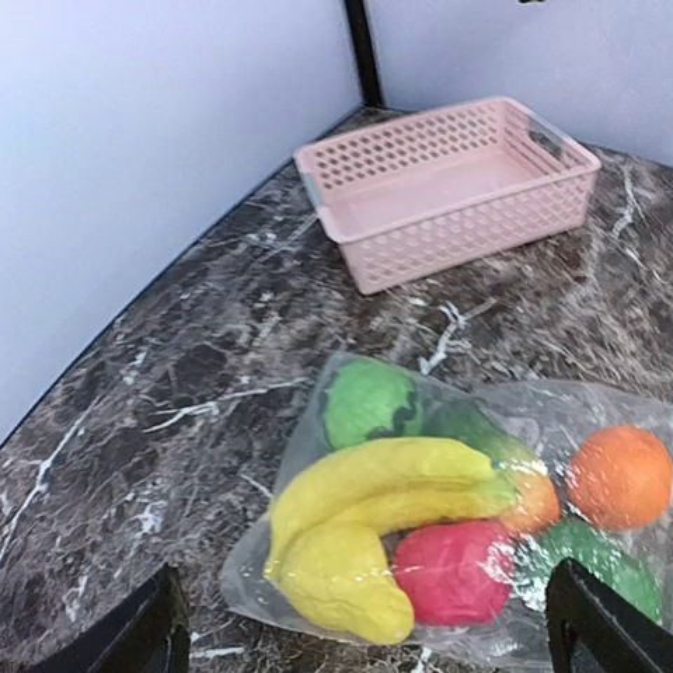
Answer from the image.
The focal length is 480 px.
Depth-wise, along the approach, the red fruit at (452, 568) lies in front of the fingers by 10.6 cm.
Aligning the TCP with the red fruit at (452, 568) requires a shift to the right.
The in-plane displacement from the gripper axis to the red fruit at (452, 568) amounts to 4.8 cm right and 12.5 cm down.
